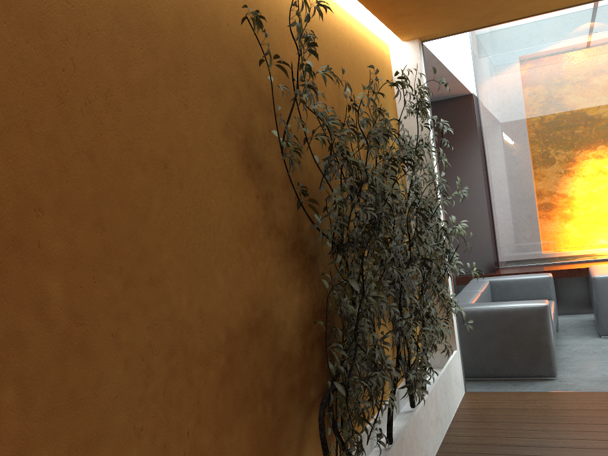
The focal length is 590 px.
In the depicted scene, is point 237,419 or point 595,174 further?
point 595,174

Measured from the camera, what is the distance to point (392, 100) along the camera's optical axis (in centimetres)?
485

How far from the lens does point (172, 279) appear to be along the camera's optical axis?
1940mm

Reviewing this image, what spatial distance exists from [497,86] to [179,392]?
7320 mm

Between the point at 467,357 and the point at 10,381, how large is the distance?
456 cm

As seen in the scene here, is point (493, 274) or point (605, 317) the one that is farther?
point (493, 274)

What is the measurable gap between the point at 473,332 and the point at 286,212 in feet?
10.2

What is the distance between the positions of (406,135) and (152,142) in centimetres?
286

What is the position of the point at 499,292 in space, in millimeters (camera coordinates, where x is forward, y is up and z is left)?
(6834, -751, -2276)

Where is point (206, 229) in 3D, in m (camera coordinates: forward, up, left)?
(2.15, 0.00, 0.35)

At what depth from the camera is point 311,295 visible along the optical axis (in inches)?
116

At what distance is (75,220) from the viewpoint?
62.5 inches

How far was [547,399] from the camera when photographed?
15.0 ft

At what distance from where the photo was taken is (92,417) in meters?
1.57

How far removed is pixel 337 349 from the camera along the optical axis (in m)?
2.43

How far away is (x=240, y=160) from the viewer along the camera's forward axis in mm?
2431

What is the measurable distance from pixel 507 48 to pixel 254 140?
653 cm

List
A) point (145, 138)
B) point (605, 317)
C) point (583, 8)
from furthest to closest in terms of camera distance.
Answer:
point (583, 8) → point (605, 317) → point (145, 138)

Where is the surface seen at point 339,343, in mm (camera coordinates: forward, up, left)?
(2420, -475, -147)

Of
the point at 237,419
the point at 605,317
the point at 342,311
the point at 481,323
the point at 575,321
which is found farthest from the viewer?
the point at 575,321

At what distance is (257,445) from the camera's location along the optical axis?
2309mm

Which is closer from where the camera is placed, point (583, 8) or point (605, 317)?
point (605, 317)

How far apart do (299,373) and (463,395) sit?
105 inches
